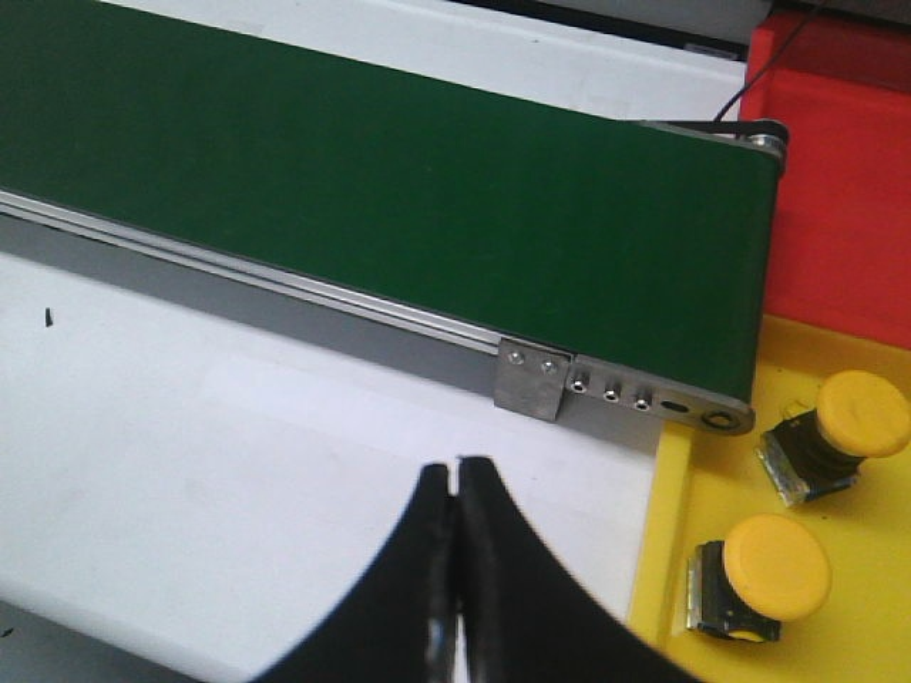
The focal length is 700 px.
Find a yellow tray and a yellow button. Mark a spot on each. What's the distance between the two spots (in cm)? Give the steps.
Yellow tray: at (713, 483), depth ≈ 35.1 cm
Yellow button: at (776, 562), depth ≈ 25.7 cm
Gap in the image plane ≈ 1.5 cm
Depth gap = 35.1 - 25.7 = 9.4 cm
Straight-line distance = sqrt(gap in the image plane^2 + depth gap^2) = sqrt(1.5^2 + 9.4^2) = 9.5 cm
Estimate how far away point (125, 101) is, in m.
0.395
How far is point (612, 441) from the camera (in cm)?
36.5
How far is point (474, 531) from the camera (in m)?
0.089
